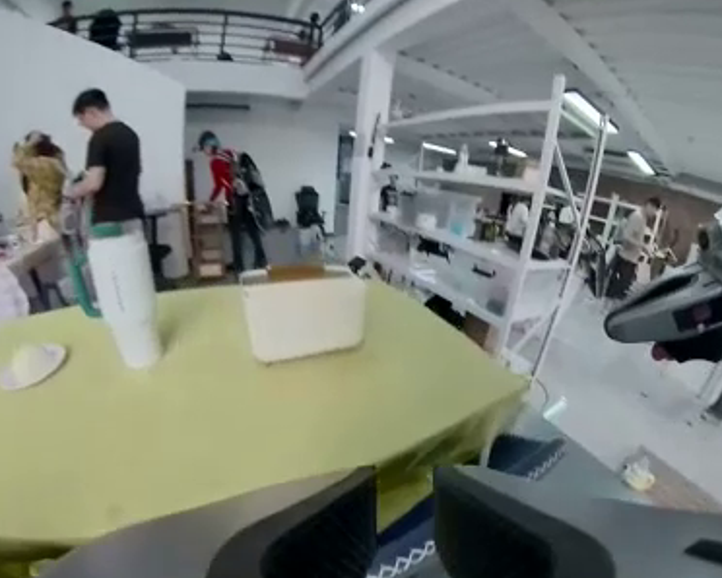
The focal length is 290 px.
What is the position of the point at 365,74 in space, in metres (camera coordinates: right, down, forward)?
(-0.002, -2.162, 2.658)

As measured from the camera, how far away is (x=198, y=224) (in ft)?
9.95

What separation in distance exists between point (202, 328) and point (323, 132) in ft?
20.33

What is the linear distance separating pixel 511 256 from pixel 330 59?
364.3 cm

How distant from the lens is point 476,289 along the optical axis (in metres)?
1.82

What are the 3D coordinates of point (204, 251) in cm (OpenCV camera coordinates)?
(-174.6, -44.3, 315.7)

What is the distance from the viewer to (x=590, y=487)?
0.86 m

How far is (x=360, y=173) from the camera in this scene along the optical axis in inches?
117.11

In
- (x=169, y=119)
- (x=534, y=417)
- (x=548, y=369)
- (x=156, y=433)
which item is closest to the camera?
(x=156, y=433)

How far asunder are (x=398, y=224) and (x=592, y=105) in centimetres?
244.4

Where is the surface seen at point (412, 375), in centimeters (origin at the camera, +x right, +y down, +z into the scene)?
(8.9, 15.1, 49.0)

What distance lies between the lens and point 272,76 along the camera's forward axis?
4.18m

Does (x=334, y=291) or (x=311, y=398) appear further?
(x=334, y=291)

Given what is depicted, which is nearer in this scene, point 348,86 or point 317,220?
point 348,86

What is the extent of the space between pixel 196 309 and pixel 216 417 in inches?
15.63

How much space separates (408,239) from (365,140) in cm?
111.3

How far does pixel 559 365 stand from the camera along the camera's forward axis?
88.30 inches

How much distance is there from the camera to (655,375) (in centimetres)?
200.8

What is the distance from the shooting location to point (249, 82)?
160.21 inches

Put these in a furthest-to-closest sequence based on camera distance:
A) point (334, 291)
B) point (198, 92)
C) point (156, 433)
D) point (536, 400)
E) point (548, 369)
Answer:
1. point (198, 92)
2. point (548, 369)
3. point (536, 400)
4. point (334, 291)
5. point (156, 433)

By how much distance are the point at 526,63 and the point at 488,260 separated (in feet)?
8.80

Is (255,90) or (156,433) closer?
(156,433)

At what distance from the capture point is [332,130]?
5865 millimetres
